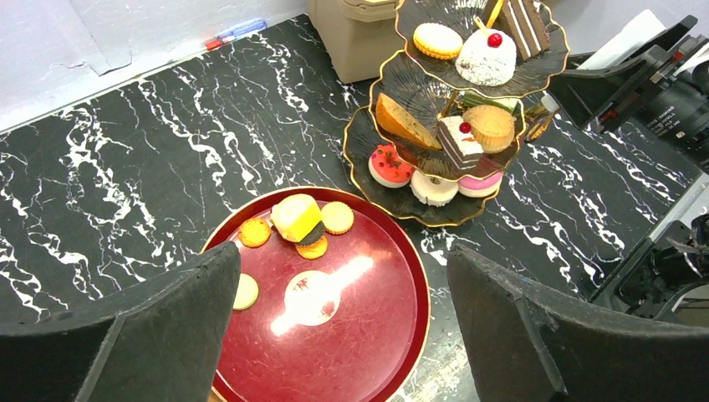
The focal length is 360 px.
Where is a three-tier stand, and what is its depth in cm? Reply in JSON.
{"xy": [424, 95], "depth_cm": 45.9}
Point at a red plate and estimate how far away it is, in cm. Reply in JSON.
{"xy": [326, 341], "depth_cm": 45.0}
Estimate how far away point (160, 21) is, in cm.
57.4
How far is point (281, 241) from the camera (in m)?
0.50
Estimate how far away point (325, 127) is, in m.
0.59
